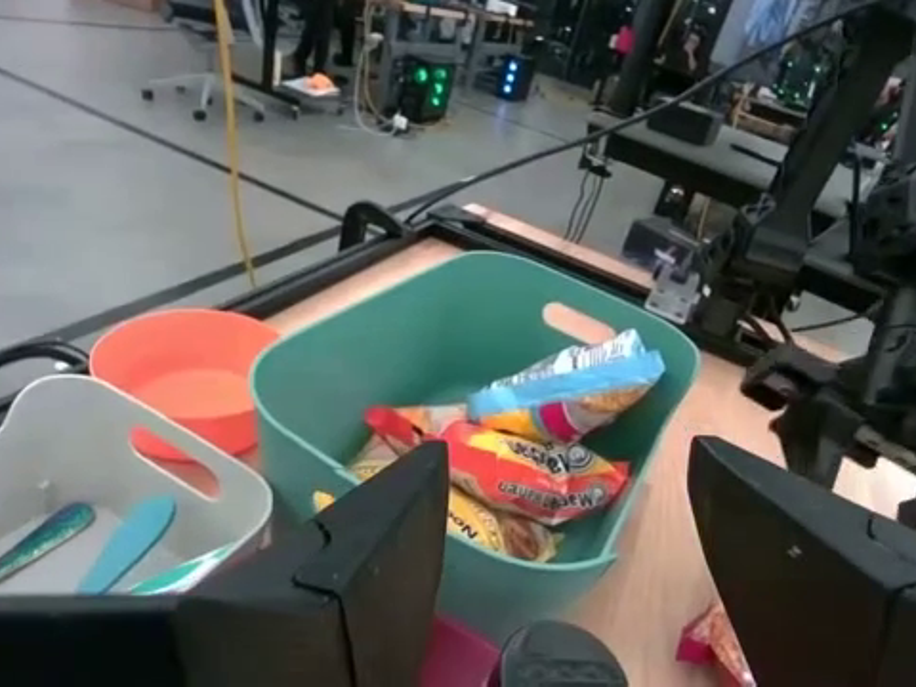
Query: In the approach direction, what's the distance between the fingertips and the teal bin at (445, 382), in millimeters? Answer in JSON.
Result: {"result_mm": 352}
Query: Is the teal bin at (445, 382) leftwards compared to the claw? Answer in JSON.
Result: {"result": true}
